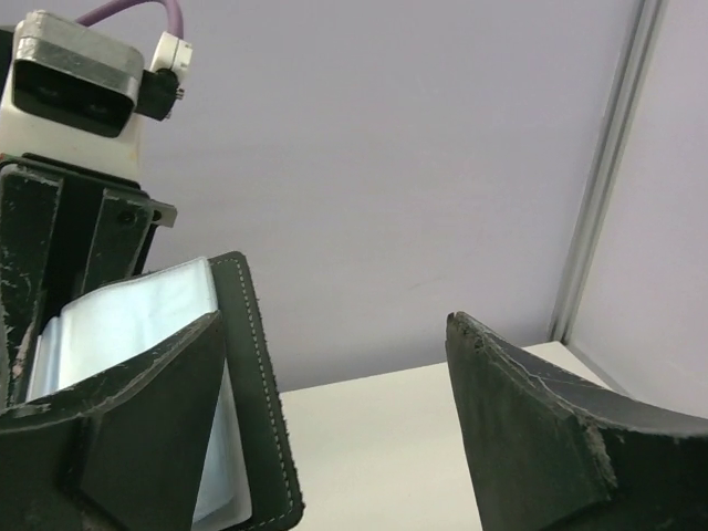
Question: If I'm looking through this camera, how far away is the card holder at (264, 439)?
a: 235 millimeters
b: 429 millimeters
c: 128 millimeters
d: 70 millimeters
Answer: c: 128 millimeters

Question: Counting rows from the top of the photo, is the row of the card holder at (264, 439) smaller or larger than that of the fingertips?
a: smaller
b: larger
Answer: b: larger

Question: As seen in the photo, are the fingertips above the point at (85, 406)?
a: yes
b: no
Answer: a: yes

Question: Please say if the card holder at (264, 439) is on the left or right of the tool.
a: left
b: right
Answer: a: left

